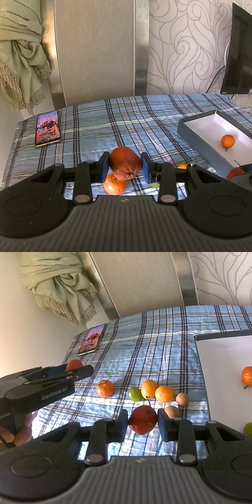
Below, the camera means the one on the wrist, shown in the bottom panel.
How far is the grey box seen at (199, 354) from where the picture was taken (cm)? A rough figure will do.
Approximately 31 cm.
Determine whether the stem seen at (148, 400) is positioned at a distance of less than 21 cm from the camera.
no
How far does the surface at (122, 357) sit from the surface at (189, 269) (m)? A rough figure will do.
~0.37 m
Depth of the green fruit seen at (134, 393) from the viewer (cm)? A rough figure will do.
Somewhere near 30 cm.
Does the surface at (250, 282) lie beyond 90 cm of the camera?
no
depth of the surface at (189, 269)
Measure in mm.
It's roughly 399 mm from the lens.
